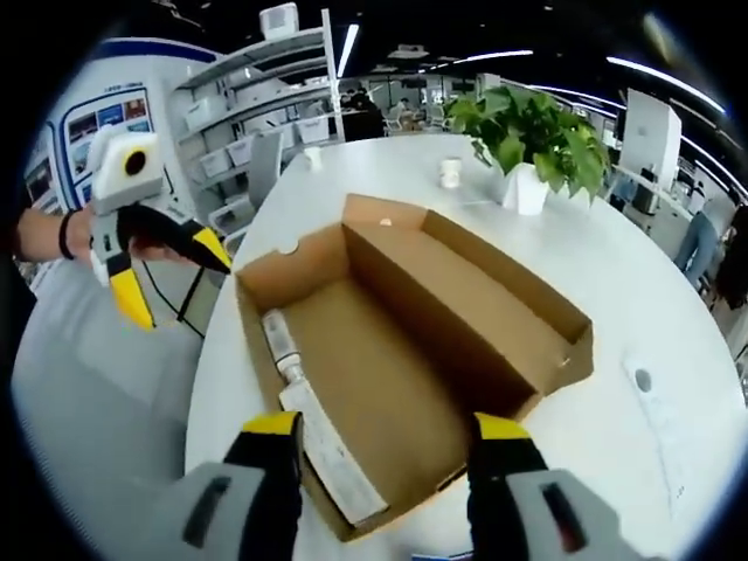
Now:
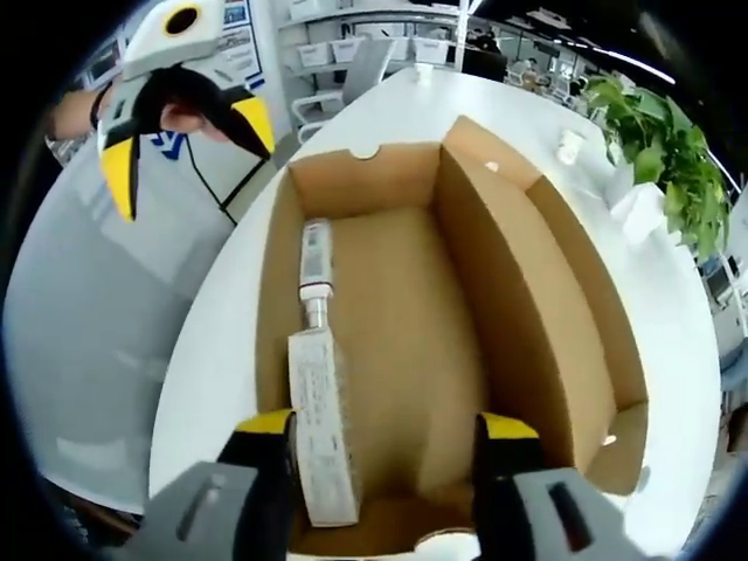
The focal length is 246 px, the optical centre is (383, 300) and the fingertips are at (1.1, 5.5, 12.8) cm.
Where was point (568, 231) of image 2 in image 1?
[464, 243]
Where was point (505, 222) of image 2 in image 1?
[408, 264]
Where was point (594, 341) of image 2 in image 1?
[519, 312]
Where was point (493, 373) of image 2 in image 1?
[451, 372]
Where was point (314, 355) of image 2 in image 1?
[301, 398]
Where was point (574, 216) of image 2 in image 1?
[464, 229]
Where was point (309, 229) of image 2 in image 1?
[267, 320]
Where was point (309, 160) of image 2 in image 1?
[251, 266]
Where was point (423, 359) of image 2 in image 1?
[391, 382]
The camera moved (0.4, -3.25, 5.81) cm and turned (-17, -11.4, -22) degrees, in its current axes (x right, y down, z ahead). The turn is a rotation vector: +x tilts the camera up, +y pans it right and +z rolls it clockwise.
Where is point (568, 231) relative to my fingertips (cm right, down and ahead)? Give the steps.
In image 1: (464, 243)
Lens distortion: too large to triangulate
Estimated depth ~ 21.7 cm
Right of the camera ~ 21.3 cm
Down from the camera ~ -7.9 cm
Offset = (right, down, depth) - fingertips = (21.3, -7.9, 21.7) - (1.1, 5.5, 12.8) = (20.2, -13.4, 8.9) cm
Between the fingers? no
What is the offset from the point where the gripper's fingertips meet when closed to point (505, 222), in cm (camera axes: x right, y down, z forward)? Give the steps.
In image 1: (408, 264)
Lens distortion: too large to triangulate
Estimated depth ~ 15.8 cm
Right of the camera ~ 8.9 cm
Down from the camera ~ -5.7 cm
Offset = (right, down, depth) - fingertips = (8.9, -5.7, 15.8) - (1.1, 5.5, 12.8) = (7.8, -11.2, 3.0) cm
Between the fingers? no
